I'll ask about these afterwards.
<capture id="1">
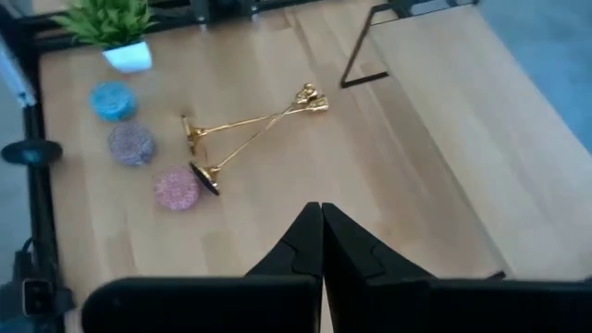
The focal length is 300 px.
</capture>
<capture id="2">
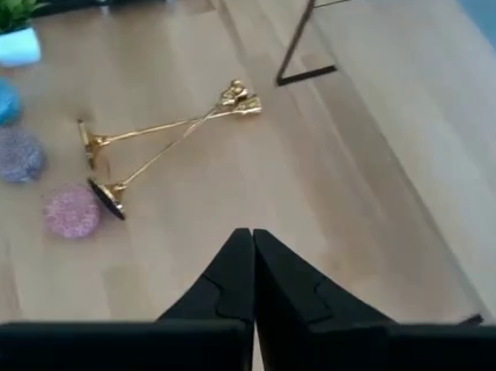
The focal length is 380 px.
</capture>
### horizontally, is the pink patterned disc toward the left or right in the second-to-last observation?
left

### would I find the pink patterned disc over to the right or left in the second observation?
left

